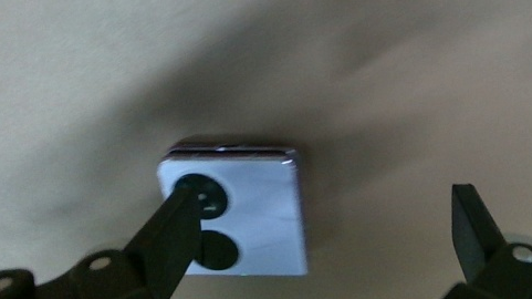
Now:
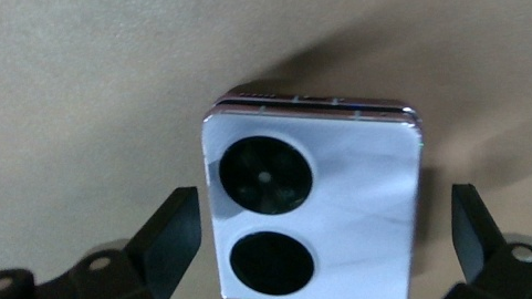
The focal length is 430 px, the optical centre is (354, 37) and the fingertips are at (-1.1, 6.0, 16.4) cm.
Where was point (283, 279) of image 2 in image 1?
[221, 259]
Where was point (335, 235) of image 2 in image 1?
[249, 230]
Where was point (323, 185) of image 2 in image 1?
[236, 200]
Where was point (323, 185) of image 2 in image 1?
[236, 200]
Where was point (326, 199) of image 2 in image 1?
[240, 209]
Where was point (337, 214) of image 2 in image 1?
[248, 217]
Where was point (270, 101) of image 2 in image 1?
[201, 149]
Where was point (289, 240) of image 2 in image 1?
[219, 235]
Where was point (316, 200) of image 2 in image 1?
[234, 209]
